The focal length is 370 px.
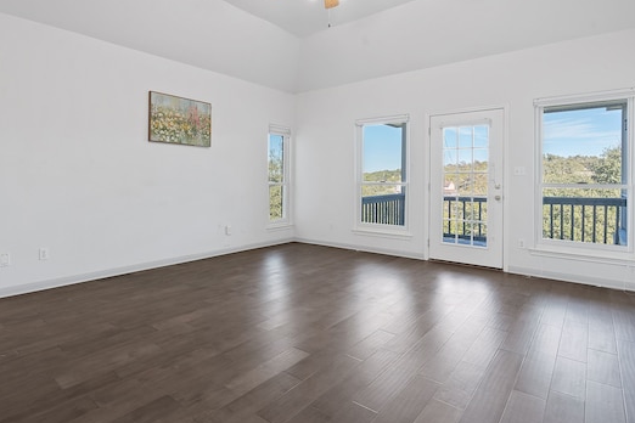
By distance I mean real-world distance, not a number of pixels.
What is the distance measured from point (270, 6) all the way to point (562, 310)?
15.3ft

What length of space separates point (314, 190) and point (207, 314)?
3.89 m

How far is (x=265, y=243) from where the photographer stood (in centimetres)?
655

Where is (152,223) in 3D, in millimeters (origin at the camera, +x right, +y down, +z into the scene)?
(-2206, 149, 4790)

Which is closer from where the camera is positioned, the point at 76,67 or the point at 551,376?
the point at 551,376

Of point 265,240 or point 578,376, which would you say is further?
point 265,240

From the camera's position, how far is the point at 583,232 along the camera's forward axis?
4781 millimetres

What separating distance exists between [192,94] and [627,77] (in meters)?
5.22

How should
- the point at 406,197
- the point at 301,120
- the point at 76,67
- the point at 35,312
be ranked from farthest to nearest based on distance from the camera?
the point at 301,120, the point at 406,197, the point at 76,67, the point at 35,312

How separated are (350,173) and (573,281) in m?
3.32

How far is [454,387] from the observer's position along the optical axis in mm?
2250

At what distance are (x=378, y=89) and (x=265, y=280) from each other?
3543 mm

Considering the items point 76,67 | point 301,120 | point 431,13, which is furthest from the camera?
point 301,120

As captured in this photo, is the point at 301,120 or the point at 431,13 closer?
the point at 431,13

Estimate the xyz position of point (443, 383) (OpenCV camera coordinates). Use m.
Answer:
(0.73, 1.00, 2.28)

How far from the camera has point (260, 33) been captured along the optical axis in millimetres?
5219

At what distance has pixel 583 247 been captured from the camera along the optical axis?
15.2 feet

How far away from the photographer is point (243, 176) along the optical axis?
605cm

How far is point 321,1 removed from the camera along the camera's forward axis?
4602 mm

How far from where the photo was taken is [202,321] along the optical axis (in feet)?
10.2

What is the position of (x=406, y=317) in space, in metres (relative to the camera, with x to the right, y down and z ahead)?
(0.76, 0.91, 3.31)

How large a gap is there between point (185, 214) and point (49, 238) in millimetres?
1724

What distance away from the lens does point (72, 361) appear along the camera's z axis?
2.35 metres
